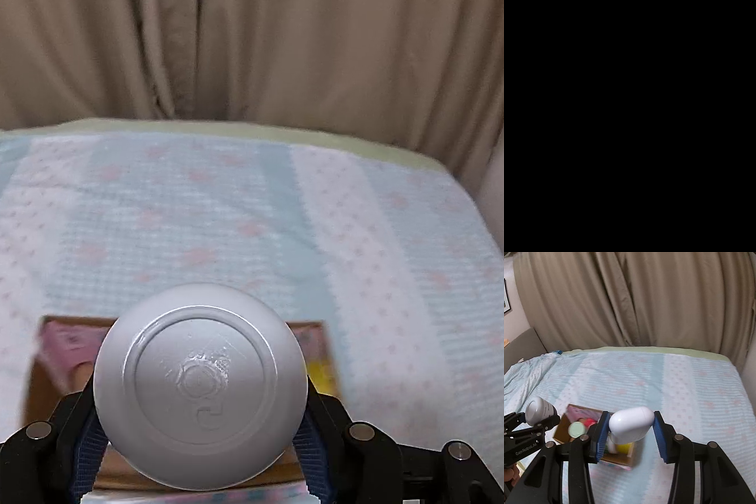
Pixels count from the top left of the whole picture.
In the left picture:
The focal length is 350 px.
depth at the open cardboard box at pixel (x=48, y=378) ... 12.1 inches
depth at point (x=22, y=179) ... 23.4 inches
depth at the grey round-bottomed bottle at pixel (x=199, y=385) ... 2.9 inches
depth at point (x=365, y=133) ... 35.1 inches
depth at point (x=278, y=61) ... 29.2 inches
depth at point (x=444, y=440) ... 15.1 inches
